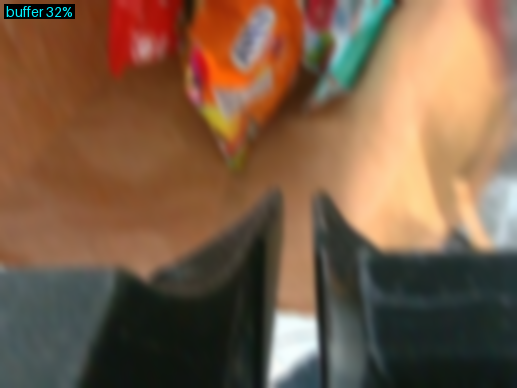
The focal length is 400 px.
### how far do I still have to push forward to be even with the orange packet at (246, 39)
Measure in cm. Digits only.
10.4

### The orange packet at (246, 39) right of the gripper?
nope

